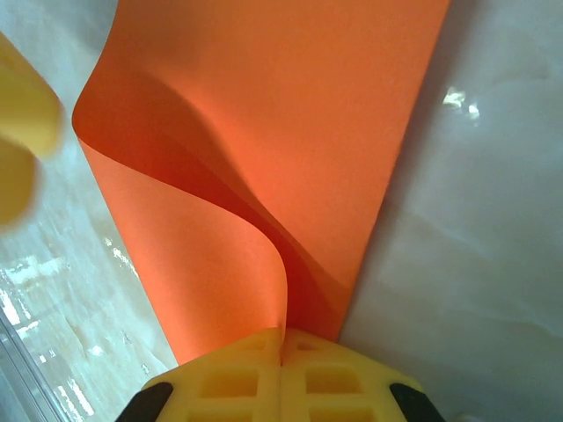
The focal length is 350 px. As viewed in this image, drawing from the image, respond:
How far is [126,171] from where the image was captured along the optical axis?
0.378 ft

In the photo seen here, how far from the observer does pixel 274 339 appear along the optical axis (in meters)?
0.081

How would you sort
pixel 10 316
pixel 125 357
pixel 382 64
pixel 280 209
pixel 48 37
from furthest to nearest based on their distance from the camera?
pixel 10 316 → pixel 125 357 → pixel 48 37 → pixel 280 209 → pixel 382 64

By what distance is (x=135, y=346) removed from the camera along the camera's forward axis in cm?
14.5

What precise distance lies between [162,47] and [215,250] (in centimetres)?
5.7

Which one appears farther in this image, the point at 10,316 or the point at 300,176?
the point at 10,316

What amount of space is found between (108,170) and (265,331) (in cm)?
8.0

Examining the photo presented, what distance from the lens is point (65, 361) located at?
201 millimetres

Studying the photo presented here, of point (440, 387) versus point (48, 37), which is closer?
point (440, 387)

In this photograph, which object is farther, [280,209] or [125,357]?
[125,357]

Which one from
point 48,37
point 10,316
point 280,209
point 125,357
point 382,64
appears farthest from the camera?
point 10,316

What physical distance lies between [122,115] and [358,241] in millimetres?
84

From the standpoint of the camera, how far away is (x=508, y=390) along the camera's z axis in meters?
0.063

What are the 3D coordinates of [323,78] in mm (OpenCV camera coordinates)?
(8, -27, 69)

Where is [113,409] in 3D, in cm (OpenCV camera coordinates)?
(-8.6, 10.0, 17.5)

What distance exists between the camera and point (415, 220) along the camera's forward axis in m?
0.066

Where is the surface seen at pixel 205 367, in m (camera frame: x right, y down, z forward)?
(-0.015, 0.031, 0.069)

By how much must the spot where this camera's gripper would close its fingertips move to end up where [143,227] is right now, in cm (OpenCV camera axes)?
(-4.7, -3.1, 2.3)

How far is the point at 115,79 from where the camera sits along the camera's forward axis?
0.106 metres

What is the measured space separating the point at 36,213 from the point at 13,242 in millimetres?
52

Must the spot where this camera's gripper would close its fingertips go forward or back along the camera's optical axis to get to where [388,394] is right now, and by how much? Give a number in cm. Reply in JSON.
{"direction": "back", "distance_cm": 3.4}

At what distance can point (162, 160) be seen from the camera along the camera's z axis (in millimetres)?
104

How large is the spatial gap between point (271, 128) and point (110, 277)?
0.105 meters

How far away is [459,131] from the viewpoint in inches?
2.29

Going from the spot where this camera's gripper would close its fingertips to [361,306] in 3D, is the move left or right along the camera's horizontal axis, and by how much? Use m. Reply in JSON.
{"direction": "right", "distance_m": 0.017}

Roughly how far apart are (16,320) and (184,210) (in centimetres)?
22.2

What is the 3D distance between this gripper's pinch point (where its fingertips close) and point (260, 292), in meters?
0.015
